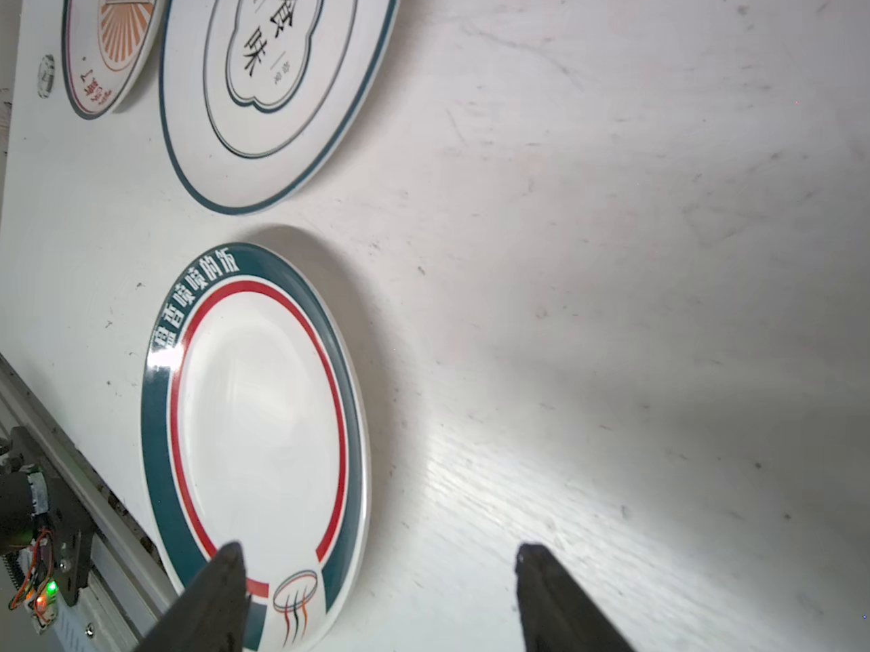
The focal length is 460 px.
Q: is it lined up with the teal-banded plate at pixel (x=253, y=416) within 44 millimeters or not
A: Nope.
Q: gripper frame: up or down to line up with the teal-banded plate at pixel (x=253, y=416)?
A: Down.
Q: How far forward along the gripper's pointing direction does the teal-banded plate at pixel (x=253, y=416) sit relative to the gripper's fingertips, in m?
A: About 0.127 meters.
